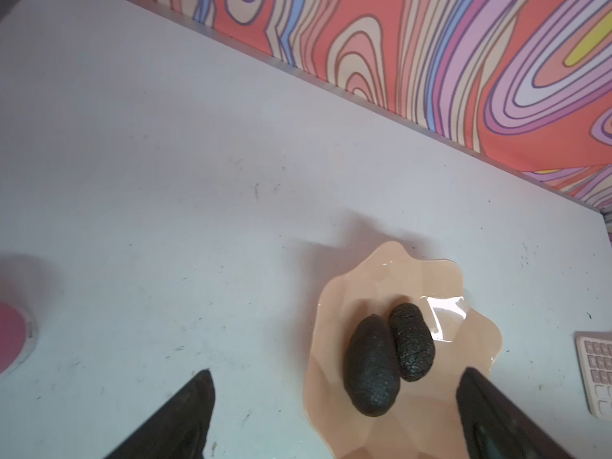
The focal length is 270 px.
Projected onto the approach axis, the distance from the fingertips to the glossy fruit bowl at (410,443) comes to 10.9 cm.
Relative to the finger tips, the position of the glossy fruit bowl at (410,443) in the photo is lower.
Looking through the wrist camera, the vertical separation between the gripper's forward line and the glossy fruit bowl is 24.4 cm down.
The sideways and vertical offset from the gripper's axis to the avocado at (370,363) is 4.0 cm to the right and 14.6 cm down.
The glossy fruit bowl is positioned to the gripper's right.
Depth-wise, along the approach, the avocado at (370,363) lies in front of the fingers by 12.8 cm.
